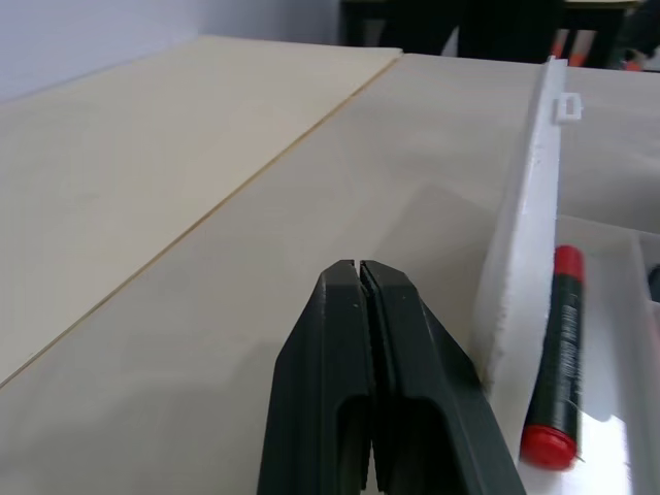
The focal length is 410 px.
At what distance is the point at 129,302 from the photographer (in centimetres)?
19.1

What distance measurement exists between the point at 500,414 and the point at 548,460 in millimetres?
76

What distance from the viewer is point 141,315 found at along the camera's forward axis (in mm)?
185

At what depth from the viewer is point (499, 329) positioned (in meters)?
0.07

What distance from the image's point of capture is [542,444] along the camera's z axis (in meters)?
0.12

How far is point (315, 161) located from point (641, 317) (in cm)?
21.5

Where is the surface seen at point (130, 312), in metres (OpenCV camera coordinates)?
(-0.092, 0.029, 0.186)

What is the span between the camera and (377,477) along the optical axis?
70 millimetres

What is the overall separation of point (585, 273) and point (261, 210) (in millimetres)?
175

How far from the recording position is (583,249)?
197 mm

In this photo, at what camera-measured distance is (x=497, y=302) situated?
7.3 cm

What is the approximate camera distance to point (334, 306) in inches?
2.78

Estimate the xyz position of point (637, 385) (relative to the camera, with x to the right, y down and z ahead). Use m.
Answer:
(0.112, 0.050, 0.147)

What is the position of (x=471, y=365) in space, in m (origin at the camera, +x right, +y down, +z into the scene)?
(0.024, 0.020, 0.069)

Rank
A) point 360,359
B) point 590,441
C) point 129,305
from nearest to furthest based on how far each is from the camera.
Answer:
point 360,359 → point 590,441 → point 129,305

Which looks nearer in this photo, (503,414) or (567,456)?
(503,414)

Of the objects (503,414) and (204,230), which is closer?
(503,414)

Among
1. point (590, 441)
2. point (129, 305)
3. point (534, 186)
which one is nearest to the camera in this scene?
point (534, 186)

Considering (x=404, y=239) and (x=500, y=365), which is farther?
(x=404, y=239)

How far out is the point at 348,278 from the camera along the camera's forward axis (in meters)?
0.08

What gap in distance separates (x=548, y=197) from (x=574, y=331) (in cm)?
7.9

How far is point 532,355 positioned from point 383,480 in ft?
0.11

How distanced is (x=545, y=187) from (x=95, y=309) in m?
0.19
